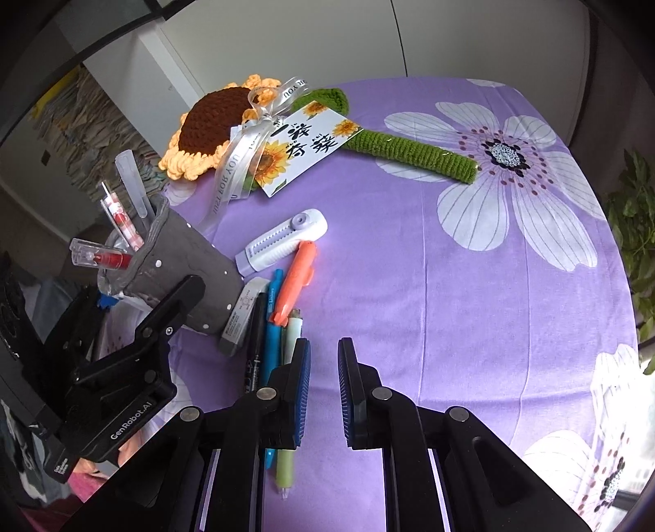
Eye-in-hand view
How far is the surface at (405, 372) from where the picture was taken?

14 centimeters.

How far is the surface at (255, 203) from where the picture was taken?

24 centimeters.

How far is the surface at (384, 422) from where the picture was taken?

7 centimeters.

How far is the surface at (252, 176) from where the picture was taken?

22 centimeters.

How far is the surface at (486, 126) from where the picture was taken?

20 centimeters.

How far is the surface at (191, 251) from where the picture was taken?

14 centimeters.

